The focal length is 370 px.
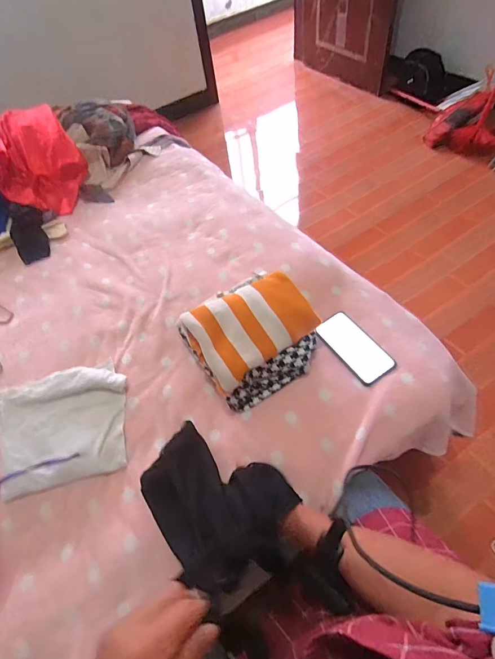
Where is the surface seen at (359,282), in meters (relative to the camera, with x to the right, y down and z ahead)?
(0.258, -0.108, 0.843)

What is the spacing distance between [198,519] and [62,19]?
9.018 ft

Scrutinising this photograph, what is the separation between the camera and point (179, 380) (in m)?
0.748

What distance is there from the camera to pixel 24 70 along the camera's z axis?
2068 millimetres

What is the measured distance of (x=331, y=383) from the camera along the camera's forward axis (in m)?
0.707

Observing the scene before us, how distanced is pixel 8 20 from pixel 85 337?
2156 millimetres

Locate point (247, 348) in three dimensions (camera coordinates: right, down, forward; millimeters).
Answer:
(1, 35, 662)

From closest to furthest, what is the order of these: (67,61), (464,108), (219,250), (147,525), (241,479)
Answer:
(241,479) → (147,525) → (219,250) → (464,108) → (67,61)

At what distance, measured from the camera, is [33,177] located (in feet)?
3.677

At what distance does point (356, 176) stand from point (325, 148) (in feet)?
0.956

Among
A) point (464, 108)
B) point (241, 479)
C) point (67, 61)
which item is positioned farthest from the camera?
point (67, 61)

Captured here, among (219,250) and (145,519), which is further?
(219,250)

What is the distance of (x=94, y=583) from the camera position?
58.3cm

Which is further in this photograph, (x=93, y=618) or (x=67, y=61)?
(x=67, y=61)

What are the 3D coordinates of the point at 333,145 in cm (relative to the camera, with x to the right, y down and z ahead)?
(47.0, -100.6, 200.2)

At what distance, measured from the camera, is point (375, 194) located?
5.866ft

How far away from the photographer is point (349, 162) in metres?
1.913

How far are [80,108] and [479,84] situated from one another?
202.1 centimetres

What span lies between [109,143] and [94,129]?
0.187 ft

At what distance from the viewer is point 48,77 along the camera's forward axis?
7.154 ft

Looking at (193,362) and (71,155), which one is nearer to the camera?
(193,362)

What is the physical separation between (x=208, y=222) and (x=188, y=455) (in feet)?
1.970

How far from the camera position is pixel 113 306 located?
33.52 inches
